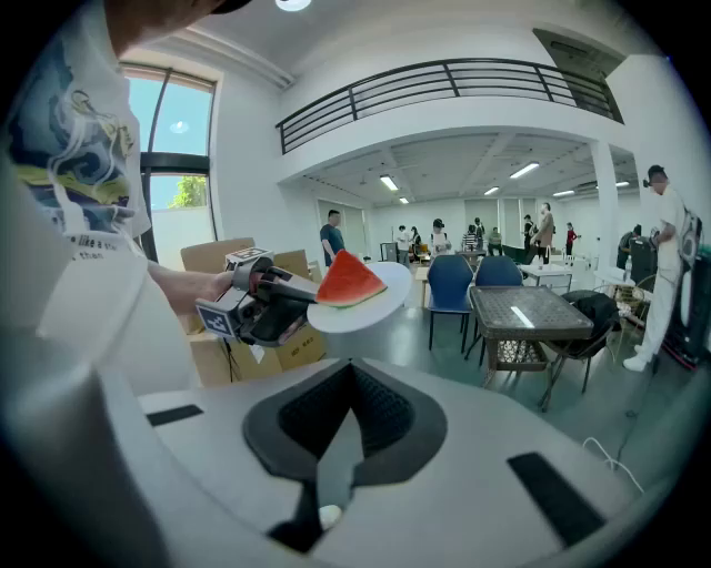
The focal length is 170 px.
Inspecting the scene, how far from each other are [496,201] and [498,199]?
0.435ft

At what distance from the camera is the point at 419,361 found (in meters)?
1.471

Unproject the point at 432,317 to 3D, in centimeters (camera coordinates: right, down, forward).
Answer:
(73.7, 36.1, 148.9)

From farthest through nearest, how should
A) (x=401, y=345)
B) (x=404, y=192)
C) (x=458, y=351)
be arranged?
(x=404, y=192), (x=401, y=345), (x=458, y=351)

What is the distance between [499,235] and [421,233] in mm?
3328

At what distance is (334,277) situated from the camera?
20.3cm

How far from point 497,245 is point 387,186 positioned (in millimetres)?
5091

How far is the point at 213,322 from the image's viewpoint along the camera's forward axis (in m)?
0.179

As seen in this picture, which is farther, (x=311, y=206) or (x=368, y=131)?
(x=311, y=206)

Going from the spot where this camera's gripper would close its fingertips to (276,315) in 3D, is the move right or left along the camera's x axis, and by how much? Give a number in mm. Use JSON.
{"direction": "left", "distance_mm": 107}

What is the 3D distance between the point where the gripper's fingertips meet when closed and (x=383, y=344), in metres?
1.898

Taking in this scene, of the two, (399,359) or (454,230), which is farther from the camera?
(454,230)

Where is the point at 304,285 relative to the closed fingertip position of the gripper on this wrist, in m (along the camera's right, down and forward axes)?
(-0.065, -0.045, 0.129)

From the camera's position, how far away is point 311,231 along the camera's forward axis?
3961 millimetres

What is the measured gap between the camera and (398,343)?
1.816 metres

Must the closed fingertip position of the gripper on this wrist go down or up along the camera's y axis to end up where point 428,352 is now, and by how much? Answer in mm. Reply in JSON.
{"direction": "down", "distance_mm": 695}

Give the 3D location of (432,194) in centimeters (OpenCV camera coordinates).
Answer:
(297.7, -328.0, 570.1)

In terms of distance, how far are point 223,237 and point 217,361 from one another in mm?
2259

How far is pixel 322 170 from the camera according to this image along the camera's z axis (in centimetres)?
328.1

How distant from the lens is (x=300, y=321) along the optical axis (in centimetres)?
23.8

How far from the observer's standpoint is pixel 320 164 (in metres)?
2.537

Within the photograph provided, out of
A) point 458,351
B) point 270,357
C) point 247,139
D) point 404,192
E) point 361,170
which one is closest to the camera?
point 270,357

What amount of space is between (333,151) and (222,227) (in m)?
2.107

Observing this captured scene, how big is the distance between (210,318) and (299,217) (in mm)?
3848

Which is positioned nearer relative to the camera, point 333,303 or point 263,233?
point 333,303

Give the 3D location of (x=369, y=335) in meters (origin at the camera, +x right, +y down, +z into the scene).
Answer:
(0.183, 0.717, 2.087)

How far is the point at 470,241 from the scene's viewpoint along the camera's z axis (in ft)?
13.661
